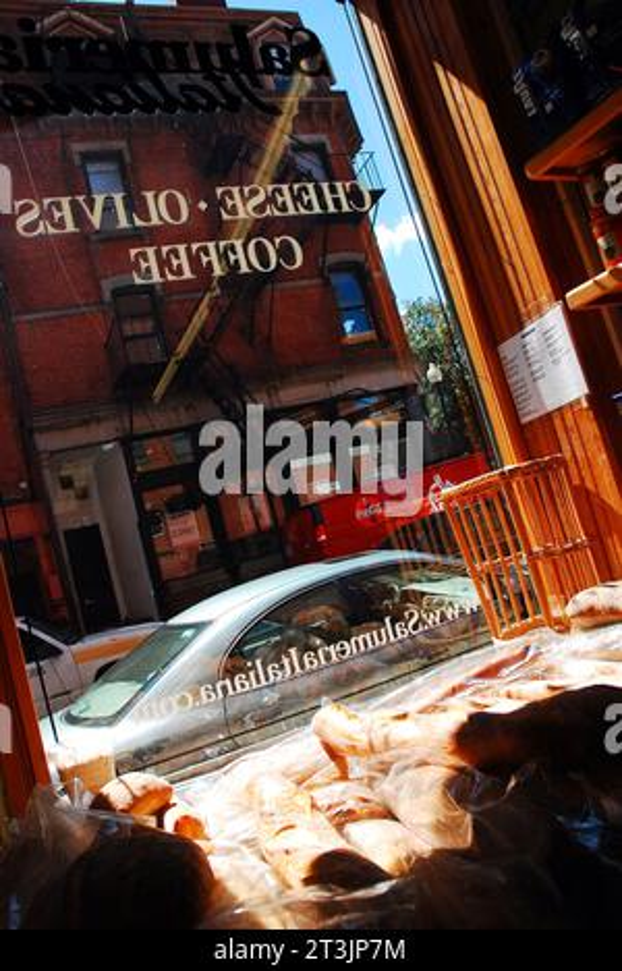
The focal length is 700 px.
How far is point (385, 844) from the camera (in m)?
1.066
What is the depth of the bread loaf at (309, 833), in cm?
108.2
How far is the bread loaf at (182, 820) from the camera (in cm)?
133.2
